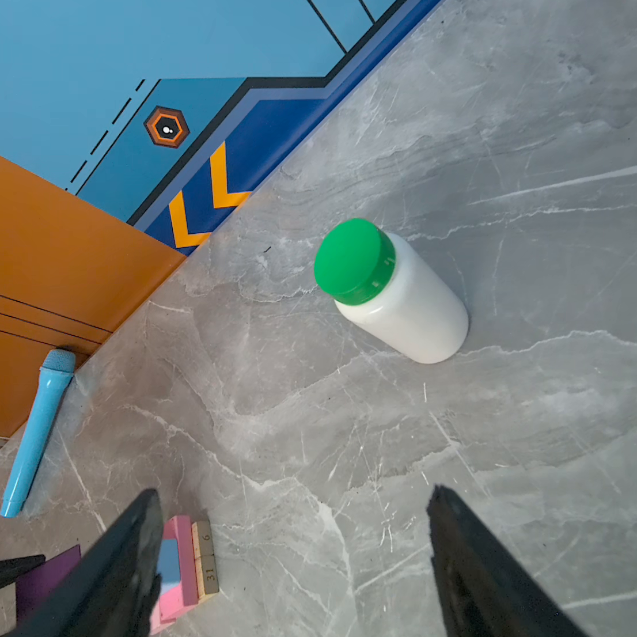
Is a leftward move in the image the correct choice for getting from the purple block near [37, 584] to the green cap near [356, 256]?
no
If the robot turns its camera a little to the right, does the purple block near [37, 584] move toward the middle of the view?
no
